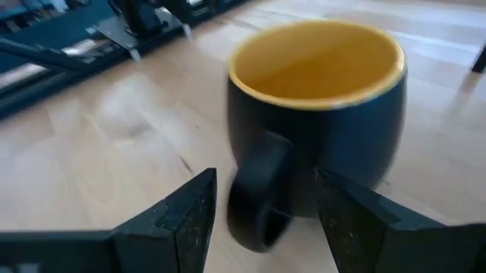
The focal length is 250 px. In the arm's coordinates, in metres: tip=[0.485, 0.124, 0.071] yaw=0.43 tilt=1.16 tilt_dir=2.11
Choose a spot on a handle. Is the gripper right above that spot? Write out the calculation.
Handle: pixel (259, 203)
Where the gripper would land: (267, 179)
Offset right in the image ≈ -0.004 m
Offset up in the image ≈ -0.011 m
Image right, in the arm's axes = (cos(yaw), sin(yaw)) = (cos(0.43), sin(0.43)) = (0.909, 0.417)
Image up, in the arm's axes = (-sin(yaw), cos(yaw)) = (-0.417, 0.909)
Move = offset right × image right + offset up × image up = -0.004 × (0.909, 0.417) + (-0.011) × (-0.417, 0.909) = (0.001, -0.012) m
New position = tip + move = (0.485, 0.124) + (0.001, -0.012) = (0.486, 0.112) m
Length of the move = √(0.001² + (-0.012)²) = 0.012 m
Lined up (within 0.02 m)? 0.012 < 0.02, so yes
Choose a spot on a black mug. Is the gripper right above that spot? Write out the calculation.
Black mug: pixel (317, 71)
Where the gripper would land: (267, 179)
Offset right in the image ≈ 0.041 m
Offset up in the image ≈ 0.096 m
Image right, in the arm's axes = (cos(yaw), sin(yaw)) = (cos(0.43), sin(0.43)) = (0.909, 0.417)
Image up, in the arm's axes = (-sin(yaw), cos(yaw)) = (-0.417, 0.909)
Move = offset right × image right + offset up × image up = 0.041 × (0.909, 0.417) + 0.096 × (-0.417, 0.909) = (-0.003, 0.104) m
New position = tip + move = (0.485, 0.124) + (-0.003, 0.104) = (0.482, 0.228) m
Length of the move = √((-0.003)² + 0.104²) = 0.104 m
Lined up (within 0.02 m)? 0.104 ≥ 0.02, so no
